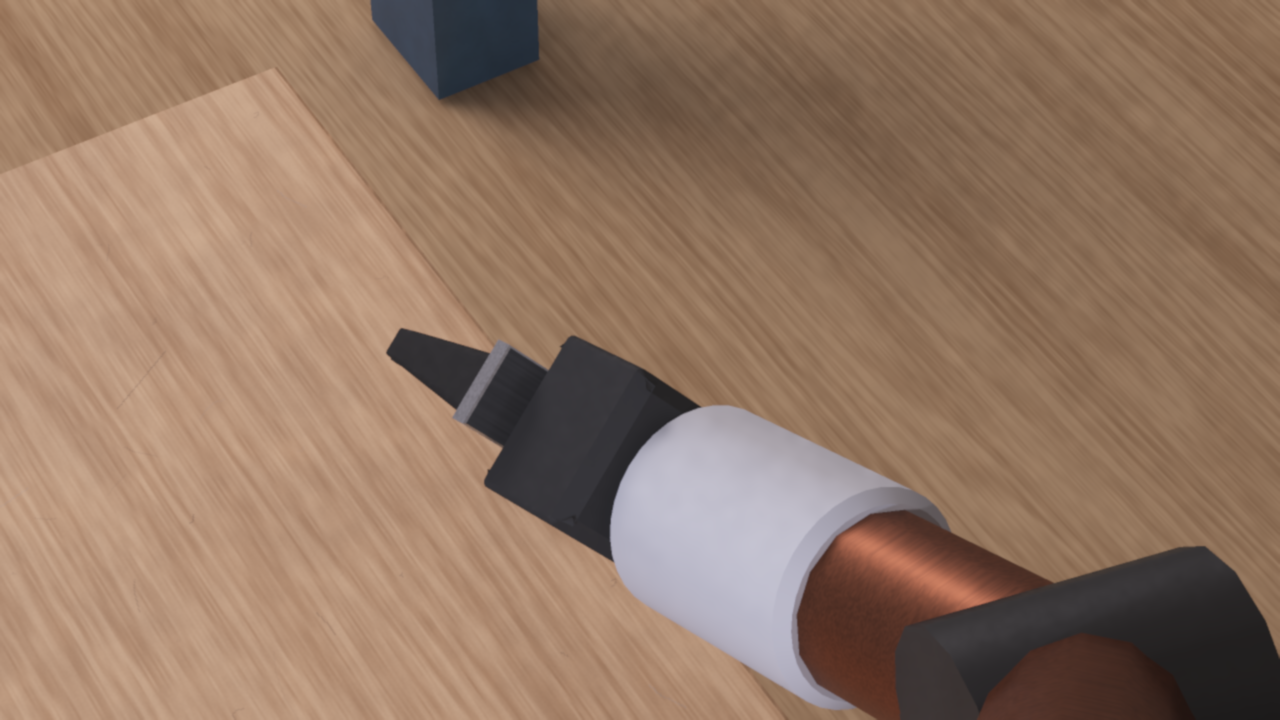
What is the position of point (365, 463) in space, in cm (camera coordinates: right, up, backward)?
(-10.0, -3.8, -103.0)

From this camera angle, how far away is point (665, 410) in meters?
0.67

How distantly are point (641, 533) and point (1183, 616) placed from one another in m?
0.15

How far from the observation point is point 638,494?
26.01 inches

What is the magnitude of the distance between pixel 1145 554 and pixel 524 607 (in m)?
1.06

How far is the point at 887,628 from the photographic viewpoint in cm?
59.5

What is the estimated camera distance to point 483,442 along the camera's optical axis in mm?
1037

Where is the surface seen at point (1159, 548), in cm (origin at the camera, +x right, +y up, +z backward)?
(36.2, -13.1, -197.6)

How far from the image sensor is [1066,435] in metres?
2.05

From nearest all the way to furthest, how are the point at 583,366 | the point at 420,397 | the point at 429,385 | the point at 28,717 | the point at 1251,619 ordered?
the point at 1251,619 < the point at 583,366 < the point at 429,385 < the point at 28,717 < the point at 420,397

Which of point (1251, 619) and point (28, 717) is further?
point (28, 717)

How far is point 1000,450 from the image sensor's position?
6.680 feet

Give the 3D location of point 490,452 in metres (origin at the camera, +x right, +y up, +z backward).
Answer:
(-0.054, -0.034, -1.034)

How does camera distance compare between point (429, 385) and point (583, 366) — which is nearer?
point (583, 366)

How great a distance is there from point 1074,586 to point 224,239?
59.9 cm

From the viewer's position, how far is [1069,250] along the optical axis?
2171 millimetres

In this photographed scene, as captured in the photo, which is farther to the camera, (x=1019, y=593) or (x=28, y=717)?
(x=28, y=717)

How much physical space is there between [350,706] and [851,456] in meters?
1.10

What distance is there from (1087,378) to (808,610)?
1.50 meters

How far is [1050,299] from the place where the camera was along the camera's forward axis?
213.7cm

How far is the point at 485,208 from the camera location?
2.20m

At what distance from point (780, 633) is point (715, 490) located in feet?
0.13

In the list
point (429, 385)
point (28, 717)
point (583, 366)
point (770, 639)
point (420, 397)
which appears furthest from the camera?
point (420, 397)
